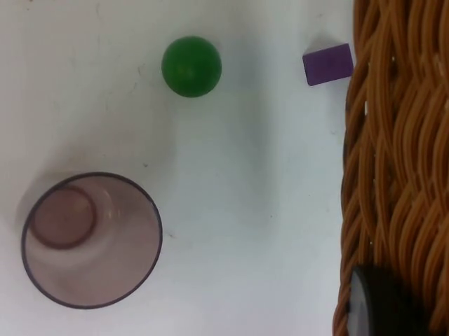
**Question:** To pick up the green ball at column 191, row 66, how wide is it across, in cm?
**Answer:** Roughly 4.4 centimeters.

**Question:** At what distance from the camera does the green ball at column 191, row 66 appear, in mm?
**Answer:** The camera is 312 millimeters from the green ball at column 191, row 66.

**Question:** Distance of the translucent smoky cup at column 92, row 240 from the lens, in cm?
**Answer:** I'd say 31.2 centimeters.

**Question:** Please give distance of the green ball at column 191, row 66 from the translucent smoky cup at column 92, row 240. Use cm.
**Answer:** Looks like 14.5 centimeters.

